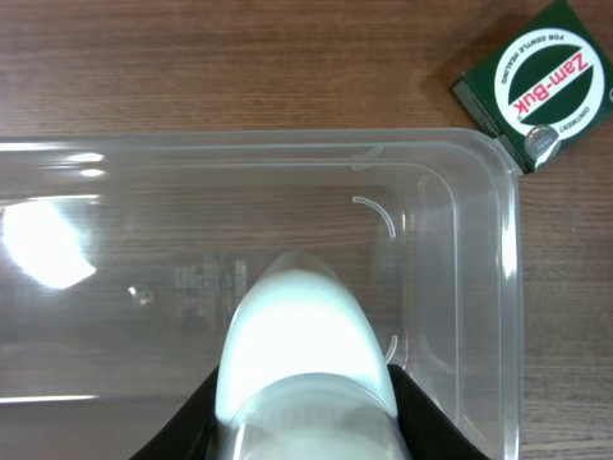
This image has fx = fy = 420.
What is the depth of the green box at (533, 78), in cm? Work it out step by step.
True span ≈ 5.8 cm
Opposite edges: (507, 44), (579, 136)
Span in pixels = √((579 − 507)² + (136 − 44)²) = 117 px
Depth = focal length × true span ÷ span in pixels = 420 × 5.8 ÷ 117 = 20.8 cm
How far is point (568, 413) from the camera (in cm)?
23.6
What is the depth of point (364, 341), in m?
0.08
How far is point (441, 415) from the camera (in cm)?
6.7
